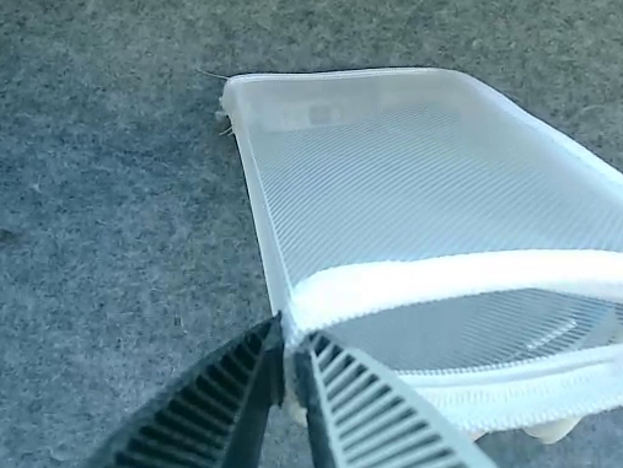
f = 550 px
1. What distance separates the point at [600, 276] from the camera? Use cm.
14.2 centimeters
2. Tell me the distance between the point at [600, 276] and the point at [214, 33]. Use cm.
24.9 centimeters
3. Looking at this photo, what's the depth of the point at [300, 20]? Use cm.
31.9 centimeters
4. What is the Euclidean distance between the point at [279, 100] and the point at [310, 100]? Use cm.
1.6 centimeters
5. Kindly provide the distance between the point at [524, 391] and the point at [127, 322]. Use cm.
19.9 centimeters
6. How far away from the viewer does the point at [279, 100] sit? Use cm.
29.2 centimeters
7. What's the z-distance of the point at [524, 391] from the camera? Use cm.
13.8 centimeters
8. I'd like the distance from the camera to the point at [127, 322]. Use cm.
27.4 centimeters
